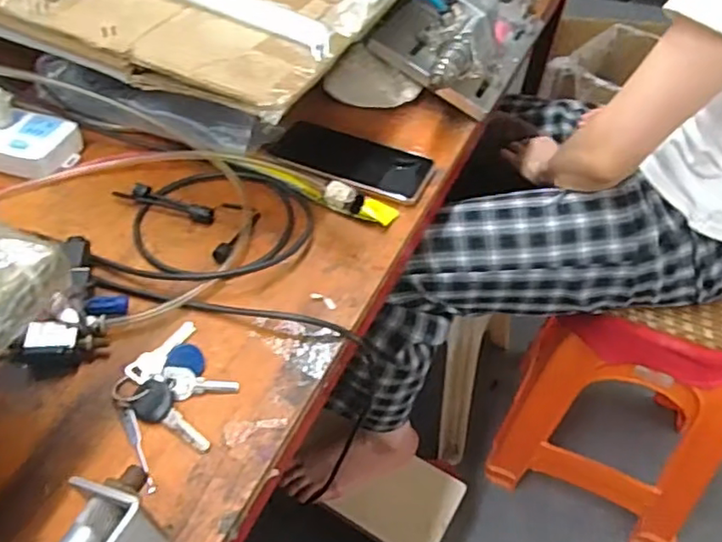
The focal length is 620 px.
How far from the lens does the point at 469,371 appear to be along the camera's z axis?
1.068 m

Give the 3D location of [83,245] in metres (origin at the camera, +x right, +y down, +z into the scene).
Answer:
(-0.233, -0.022, 0.518)

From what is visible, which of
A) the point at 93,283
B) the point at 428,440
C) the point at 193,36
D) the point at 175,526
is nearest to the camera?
the point at 175,526

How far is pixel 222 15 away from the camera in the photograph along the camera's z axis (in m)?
0.572

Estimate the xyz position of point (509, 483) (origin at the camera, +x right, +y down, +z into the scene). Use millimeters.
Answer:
(272, 391, 1135)

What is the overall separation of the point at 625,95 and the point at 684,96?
0.054 meters

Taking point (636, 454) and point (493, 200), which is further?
point (636, 454)

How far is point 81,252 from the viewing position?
0.509 meters

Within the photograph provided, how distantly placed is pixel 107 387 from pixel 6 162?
0.958 ft

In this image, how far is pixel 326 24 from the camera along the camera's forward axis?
573 millimetres

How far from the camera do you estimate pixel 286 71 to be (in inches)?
20.63

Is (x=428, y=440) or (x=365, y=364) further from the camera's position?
(x=428, y=440)

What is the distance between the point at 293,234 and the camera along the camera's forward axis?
0.568 metres

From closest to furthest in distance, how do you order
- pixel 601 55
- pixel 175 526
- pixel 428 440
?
pixel 175 526 → pixel 428 440 → pixel 601 55

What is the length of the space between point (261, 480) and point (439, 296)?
0.335 metres

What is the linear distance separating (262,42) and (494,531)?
0.922 m

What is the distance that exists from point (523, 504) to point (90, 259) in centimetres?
91.2

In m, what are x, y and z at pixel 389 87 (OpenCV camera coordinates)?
(0.033, -0.210, 0.710)

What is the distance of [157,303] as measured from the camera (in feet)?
1.660

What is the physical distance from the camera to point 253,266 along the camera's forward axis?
53.9cm

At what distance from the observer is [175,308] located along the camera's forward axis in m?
0.497

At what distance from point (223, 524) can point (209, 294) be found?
19.2 centimetres

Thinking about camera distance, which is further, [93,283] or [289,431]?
[93,283]
